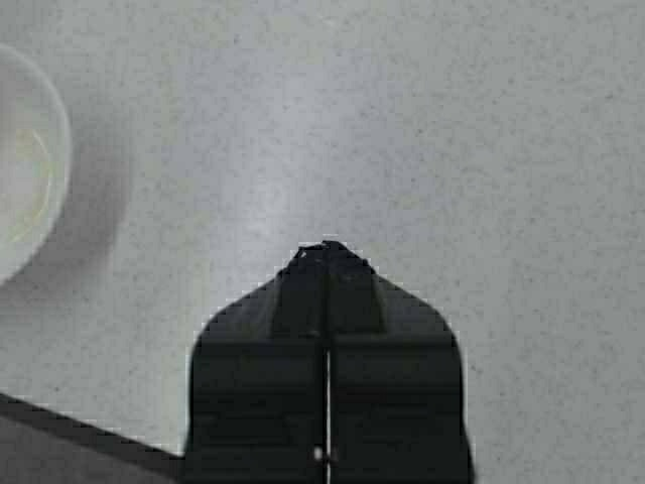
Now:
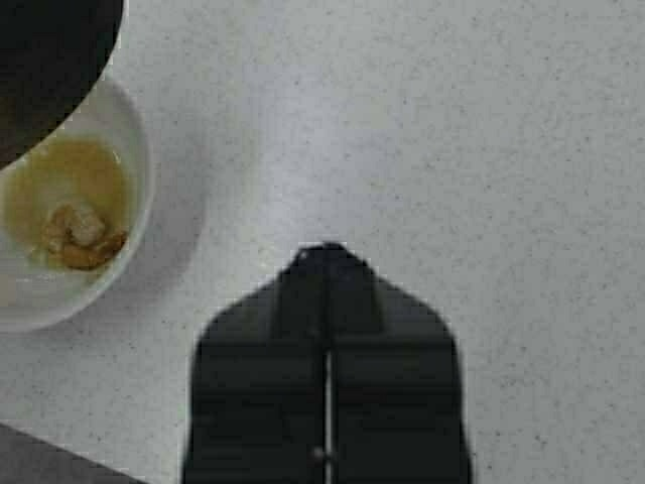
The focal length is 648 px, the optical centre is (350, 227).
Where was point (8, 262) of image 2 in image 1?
out of view
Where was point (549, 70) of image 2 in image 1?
[476, 18]
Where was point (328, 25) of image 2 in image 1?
out of view
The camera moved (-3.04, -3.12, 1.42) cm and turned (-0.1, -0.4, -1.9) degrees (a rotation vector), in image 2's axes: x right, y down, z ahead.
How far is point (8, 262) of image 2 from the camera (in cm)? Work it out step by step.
In image 1: out of view, so can't triangulate
Estimated depth ≈ 36.3 cm
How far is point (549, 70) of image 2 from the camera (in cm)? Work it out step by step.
In image 1: (476, 18)
Lens distortion: small
With the camera's turn undone = (476, 18) rotated by (0.1, 0.4, 1.9) degrees = (488, 21)
Disparity in x = 488 − 549 = -61 px
Pixels from centre = 488 − 350 = 138 px
Depth = (focal length × move right − pixels from centre × move ahead) ÷ disparity = (648 × (-3.04) − 138 × 1.42) ÷ (-61) = (-1969.92 − 195.96) ÷ (-61) = -2165.88 ÷ (-61) = 35.5 cm
